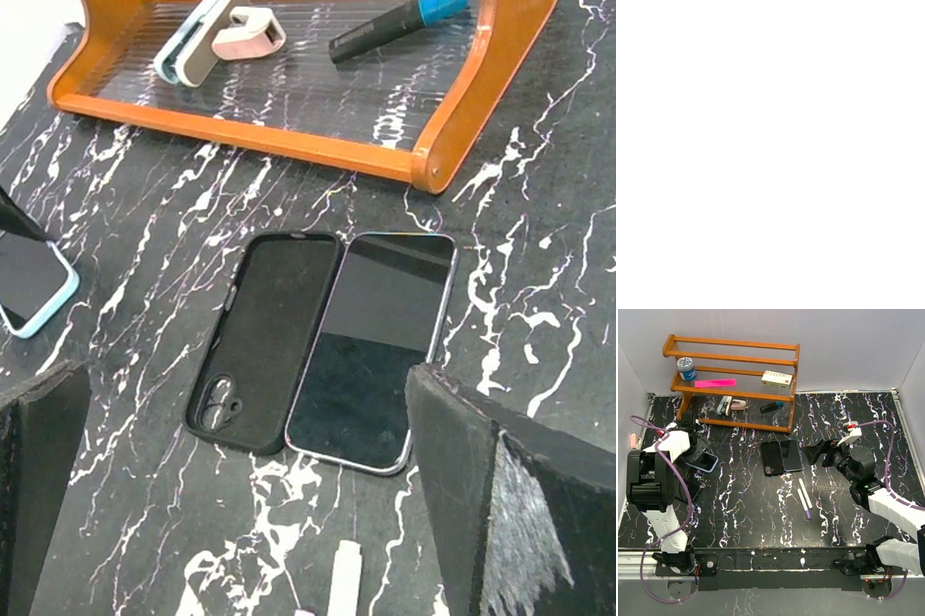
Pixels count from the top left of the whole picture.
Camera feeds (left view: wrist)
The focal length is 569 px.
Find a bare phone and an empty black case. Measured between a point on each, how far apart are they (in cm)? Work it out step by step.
Bare phone: at (374, 348), depth ≈ 32.8 cm
Empty black case: at (262, 343), depth ≈ 37.0 cm
Offset across the image ≈ 6.6 cm
Depth offset = 37.0 - 32.8 = 4.2 cm
Straight-line distance = √(offset across the image² + depth offset²) = √(6.6² + 4.2²) = 7.8 cm
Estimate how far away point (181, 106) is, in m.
0.557
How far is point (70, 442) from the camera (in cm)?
13.7
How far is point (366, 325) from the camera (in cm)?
34.0
